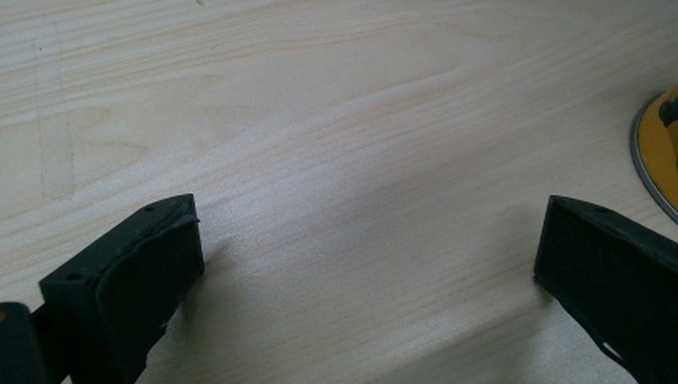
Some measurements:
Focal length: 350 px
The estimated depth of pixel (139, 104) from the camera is 126 millimetres.
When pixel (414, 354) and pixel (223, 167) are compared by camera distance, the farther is pixel (223, 167).
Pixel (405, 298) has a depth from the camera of 96 millimetres.
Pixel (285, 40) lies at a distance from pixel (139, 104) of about 60 millimetres.
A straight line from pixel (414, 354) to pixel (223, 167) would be 80 millimetres long.
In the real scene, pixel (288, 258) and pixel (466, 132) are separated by 73 millimetres, point to point.
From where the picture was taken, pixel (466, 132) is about 120 millimetres away.
